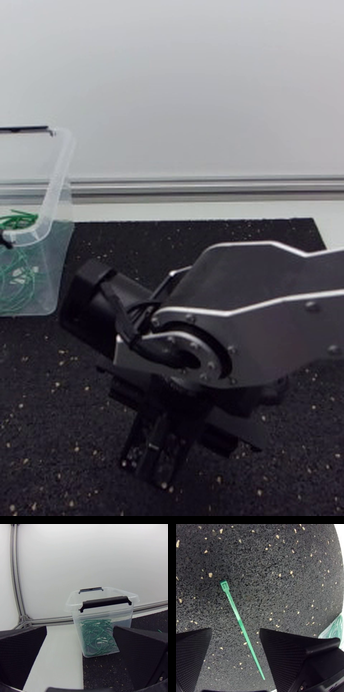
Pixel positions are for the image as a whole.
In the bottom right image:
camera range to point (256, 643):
7.2 in.
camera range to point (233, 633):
6.2 in.
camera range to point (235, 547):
4.4 in.
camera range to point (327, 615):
9.7 in.
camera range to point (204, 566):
4.2 in.
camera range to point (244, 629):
6.4 in.
